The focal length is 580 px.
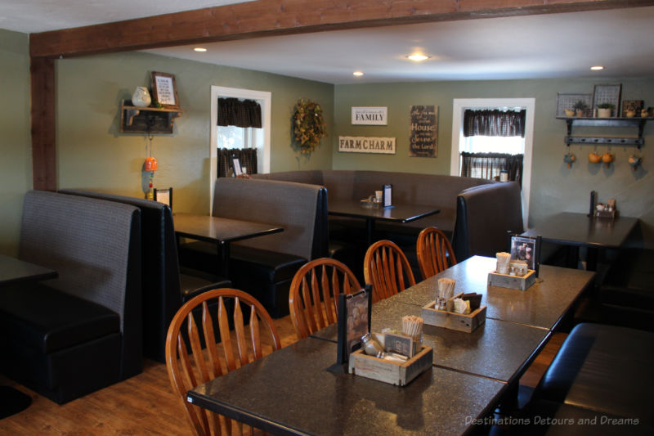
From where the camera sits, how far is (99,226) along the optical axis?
3.30 metres

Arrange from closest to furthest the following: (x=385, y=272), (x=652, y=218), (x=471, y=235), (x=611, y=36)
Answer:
1. (x=385, y=272)
2. (x=611, y=36)
3. (x=471, y=235)
4. (x=652, y=218)

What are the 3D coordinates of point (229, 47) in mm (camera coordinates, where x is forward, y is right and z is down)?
(4422, -750, -1306)

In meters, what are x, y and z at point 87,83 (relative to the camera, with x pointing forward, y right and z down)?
(4.34, -1.81, -1.02)

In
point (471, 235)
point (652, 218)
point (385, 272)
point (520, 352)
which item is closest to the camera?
point (520, 352)

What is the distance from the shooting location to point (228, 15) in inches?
116

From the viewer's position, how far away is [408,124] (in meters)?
6.86

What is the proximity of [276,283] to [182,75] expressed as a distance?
6.95ft

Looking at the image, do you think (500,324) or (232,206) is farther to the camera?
(232,206)

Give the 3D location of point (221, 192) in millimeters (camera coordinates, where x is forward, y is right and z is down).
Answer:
(5191, -954, -228)

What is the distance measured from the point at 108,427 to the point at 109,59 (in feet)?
9.47

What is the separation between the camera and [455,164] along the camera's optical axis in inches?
260

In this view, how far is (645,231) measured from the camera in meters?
5.73

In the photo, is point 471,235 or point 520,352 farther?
point 471,235

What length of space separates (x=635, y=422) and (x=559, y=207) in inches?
177

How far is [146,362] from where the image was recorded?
3.49m

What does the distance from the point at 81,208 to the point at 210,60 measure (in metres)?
2.25

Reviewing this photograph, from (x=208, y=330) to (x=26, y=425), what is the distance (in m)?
1.53

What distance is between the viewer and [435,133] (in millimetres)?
6680

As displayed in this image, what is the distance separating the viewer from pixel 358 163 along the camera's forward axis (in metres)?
7.20

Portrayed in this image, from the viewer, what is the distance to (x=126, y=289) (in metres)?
3.15

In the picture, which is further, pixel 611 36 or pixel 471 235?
pixel 471 235

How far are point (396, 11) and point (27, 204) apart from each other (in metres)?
2.81
